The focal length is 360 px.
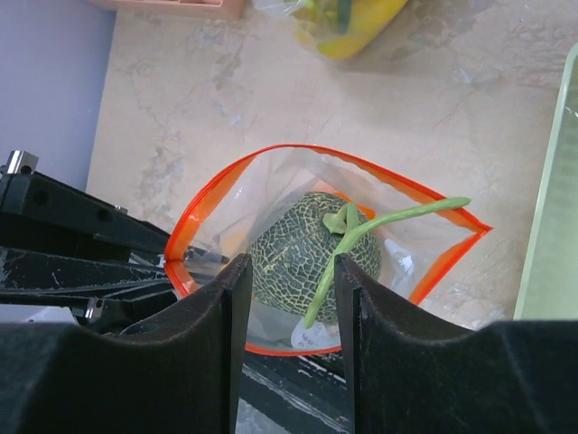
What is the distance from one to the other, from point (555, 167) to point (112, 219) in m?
0.40

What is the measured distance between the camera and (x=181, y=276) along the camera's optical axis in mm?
213

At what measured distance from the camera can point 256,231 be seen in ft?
0.70

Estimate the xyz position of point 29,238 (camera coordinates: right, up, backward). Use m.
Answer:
(-0.140, -0.009, -0.185)

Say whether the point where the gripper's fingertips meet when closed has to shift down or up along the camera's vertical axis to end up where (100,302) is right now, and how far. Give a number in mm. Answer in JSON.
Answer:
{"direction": "down", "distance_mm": 30}

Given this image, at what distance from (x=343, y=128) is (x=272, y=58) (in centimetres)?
15.3

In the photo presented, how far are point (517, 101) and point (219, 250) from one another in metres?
0.34

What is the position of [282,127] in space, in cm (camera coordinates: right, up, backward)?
(-1.8, 13.0, -49.4)

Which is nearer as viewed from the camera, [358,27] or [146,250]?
[146,250]

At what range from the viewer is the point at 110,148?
0.67m

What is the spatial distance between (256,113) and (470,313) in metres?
0.38

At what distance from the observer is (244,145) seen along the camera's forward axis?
1.719 ft

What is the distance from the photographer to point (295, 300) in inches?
8.20

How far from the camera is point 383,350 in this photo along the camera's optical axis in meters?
0.06

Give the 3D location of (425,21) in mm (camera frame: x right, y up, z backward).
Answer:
(150, 229, -402)

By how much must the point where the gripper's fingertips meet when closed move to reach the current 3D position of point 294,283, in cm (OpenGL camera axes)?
(0.1, -2.0, -5.7)

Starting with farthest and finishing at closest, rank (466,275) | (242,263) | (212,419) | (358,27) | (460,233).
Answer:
(466,275)
(358,27)
(460,233)
(242,263)
(212,419)

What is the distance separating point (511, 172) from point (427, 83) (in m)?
0.14

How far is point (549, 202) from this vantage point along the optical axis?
35.2cm

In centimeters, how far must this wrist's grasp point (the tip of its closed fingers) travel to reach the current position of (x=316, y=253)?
5.6

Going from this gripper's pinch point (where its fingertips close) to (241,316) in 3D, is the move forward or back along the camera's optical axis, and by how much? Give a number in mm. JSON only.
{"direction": "back", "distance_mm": 37}

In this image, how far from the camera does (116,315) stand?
211 millimetres

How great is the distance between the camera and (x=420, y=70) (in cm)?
40.7

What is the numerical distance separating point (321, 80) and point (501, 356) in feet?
1.55

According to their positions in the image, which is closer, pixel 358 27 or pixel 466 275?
pixel 358 27

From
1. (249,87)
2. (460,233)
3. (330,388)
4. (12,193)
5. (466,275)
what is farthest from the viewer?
(249,87)

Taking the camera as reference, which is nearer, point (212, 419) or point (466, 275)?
point (212, 419)
